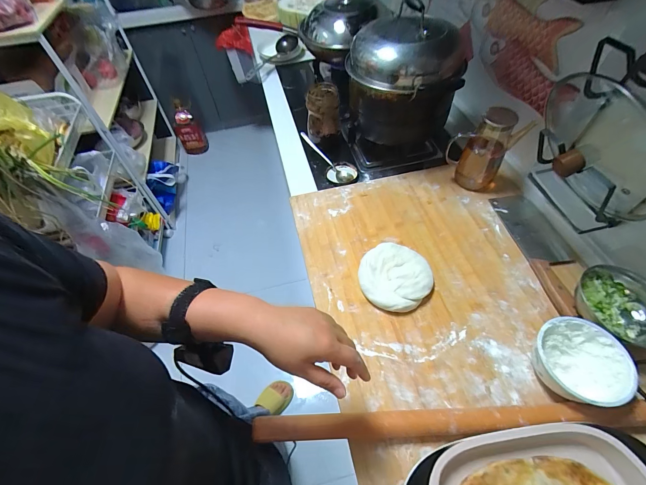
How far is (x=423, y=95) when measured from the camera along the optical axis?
23.91 inches

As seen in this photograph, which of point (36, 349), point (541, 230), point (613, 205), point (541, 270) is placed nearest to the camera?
point (36, 349)

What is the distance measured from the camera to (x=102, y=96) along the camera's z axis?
4.233 feet

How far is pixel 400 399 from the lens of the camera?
485 mm

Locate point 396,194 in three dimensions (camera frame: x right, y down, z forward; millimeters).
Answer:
(178, -115, 731)

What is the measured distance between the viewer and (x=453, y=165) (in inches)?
29.57

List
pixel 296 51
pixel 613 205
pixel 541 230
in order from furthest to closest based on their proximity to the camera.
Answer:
pixel 296 51, pixel 541 230, pixel 613 205

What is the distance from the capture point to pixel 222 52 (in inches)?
61.07

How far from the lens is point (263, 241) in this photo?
2.527 metres

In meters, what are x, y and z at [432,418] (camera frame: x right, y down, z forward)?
(0.158, 0.254, 0.440)

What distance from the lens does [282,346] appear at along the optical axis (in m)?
0.313

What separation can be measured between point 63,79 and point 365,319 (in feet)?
3.968

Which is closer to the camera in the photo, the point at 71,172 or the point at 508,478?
the point at 508,478

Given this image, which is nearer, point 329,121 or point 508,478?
point 508,478

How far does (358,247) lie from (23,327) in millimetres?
545

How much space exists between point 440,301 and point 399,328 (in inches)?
3.82

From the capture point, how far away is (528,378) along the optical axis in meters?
0.487

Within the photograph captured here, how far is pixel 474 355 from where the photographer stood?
20.29 inches

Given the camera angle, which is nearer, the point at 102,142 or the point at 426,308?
the point at 426,308

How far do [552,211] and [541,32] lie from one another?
0.341 m

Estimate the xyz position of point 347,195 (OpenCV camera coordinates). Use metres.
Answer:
(0.062, -0.117, 0.757)

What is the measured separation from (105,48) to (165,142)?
0.727m

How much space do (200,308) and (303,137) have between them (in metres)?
0.633
